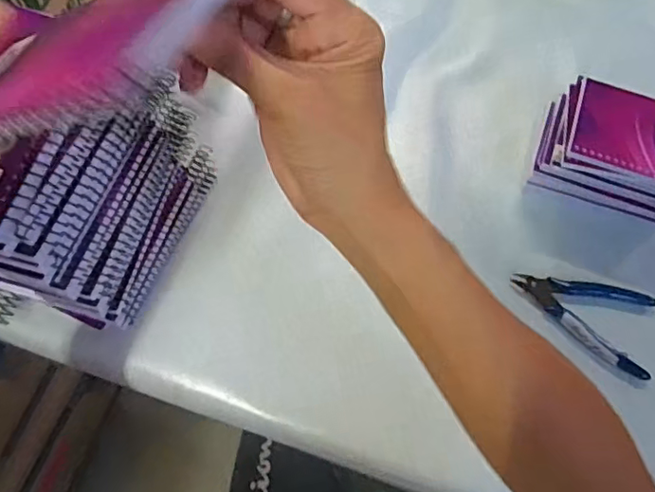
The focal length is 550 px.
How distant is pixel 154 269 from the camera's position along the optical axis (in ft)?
1.498

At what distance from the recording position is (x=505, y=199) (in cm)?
50.7

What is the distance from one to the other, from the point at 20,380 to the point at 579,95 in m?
0.725

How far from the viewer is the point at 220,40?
205 mm

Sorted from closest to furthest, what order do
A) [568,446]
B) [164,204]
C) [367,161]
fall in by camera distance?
[367,161], [568,446], [164,204]

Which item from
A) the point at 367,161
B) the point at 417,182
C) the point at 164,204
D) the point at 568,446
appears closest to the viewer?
the point at 367,161

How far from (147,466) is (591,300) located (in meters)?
1.004

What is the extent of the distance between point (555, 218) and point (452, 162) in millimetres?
111

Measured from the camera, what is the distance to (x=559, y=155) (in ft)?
1.498

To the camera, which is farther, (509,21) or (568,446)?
(509,21)

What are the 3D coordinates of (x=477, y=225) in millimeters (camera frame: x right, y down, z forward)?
(136, -20, 499)

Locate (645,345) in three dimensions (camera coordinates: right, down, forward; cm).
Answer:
(26.3, 8.1, 46.1)

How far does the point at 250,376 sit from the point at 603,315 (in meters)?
0.298

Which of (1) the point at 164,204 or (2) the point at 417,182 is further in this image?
(2) the point at 417,182

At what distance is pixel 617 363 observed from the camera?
0.456 metres

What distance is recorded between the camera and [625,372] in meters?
0.455

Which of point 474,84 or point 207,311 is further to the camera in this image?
point 474,84

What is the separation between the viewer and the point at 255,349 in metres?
0.455

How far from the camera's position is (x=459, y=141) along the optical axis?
0.528 metres

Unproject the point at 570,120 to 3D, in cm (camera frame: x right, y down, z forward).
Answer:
(20.9, -10.8, 46.4)

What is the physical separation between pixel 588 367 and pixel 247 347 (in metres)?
0.282

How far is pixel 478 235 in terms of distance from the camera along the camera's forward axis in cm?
49.7

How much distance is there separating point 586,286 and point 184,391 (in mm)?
349
